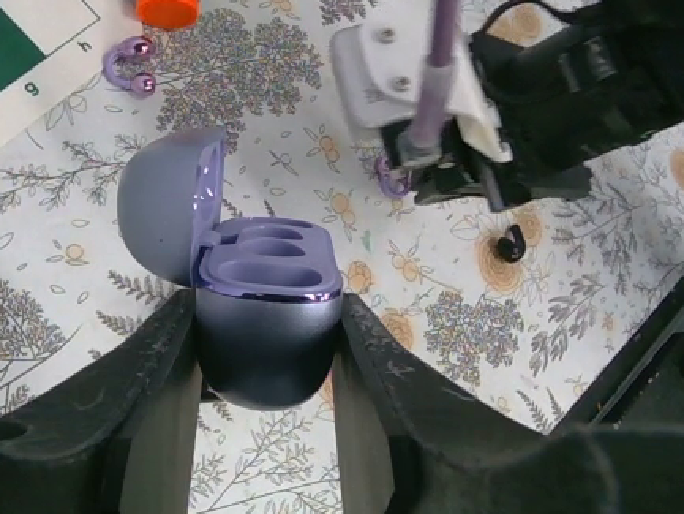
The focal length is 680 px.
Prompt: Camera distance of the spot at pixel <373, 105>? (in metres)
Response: 0.247 m

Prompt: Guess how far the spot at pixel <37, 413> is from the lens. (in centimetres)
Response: 7.7 cm

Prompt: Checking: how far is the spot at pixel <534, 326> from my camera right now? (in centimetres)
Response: 47.0 cm

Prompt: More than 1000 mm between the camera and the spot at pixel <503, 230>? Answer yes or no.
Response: no

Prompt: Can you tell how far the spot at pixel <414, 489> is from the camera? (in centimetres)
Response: 7.0 cm

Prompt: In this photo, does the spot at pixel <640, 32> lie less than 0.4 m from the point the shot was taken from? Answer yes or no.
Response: yes

